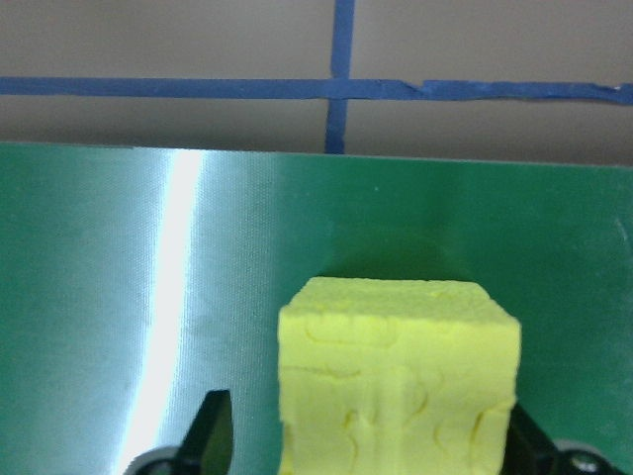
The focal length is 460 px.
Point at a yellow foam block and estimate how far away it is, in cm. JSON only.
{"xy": [399, 368], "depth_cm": 11.5}
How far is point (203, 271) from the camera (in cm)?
17.3
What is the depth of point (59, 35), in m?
0.256
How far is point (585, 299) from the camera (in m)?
0.158
